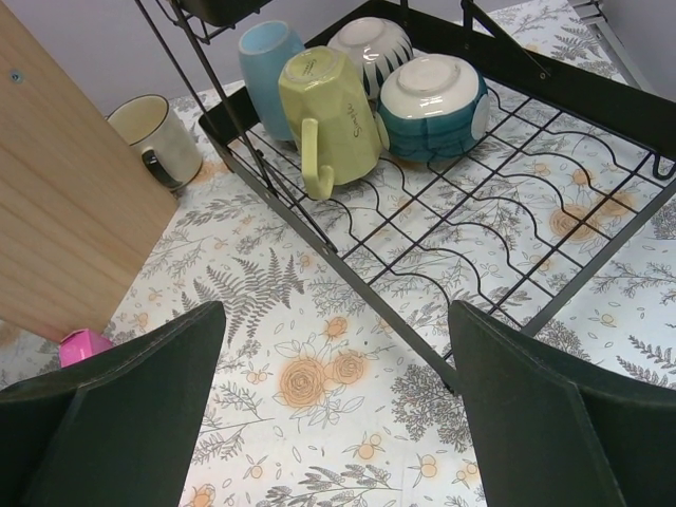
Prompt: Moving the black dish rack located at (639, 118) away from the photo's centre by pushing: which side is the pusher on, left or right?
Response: left

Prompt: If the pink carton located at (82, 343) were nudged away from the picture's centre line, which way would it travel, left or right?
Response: left

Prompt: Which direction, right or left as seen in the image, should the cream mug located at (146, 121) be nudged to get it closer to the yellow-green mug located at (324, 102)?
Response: right

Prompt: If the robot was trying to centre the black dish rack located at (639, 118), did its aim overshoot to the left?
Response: yes

